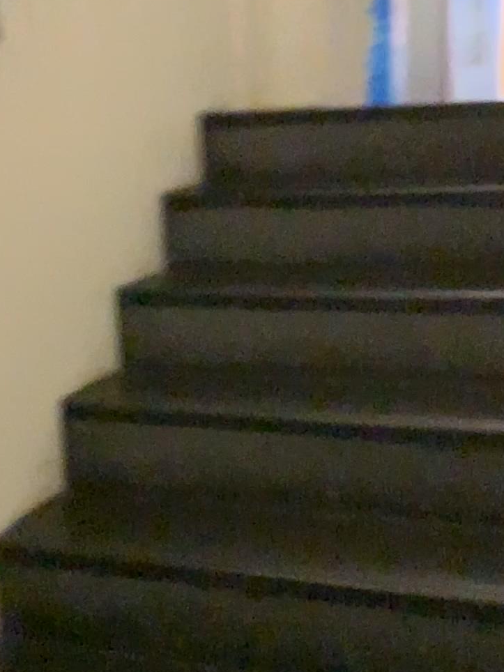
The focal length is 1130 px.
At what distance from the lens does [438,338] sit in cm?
212

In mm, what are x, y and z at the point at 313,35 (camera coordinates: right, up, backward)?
(152, 757, -2895)

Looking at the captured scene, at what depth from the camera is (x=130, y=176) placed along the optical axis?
2.48 m

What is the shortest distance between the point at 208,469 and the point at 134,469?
0.14m

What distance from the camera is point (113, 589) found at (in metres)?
1.79

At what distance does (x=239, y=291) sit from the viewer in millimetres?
2359

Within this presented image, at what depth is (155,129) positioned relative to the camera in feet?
8.61

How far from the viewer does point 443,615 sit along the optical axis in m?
1.63

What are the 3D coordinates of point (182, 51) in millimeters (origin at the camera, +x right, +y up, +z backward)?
(-171, 697, -2786)

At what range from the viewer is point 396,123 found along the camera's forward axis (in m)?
2.61

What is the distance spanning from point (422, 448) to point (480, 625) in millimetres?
371

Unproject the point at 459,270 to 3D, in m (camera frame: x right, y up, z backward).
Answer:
(0.41, 0.13, -2.31)

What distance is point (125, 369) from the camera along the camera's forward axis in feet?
7.46

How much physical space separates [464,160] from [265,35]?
67 cm

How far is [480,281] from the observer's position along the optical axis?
227 centimetres
